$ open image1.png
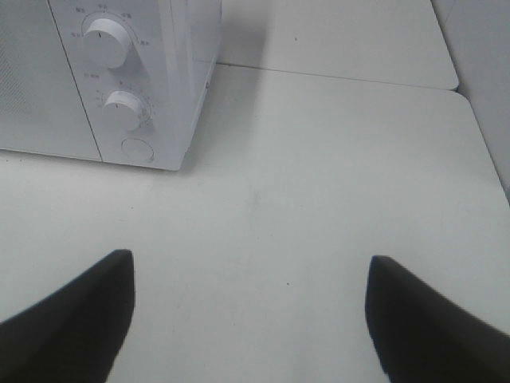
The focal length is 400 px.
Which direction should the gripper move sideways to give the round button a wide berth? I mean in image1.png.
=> right
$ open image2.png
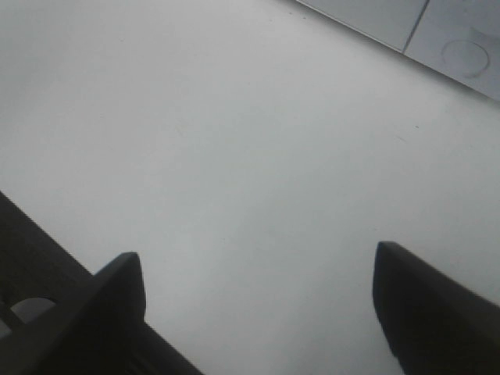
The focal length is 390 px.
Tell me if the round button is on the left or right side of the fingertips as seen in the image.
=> right
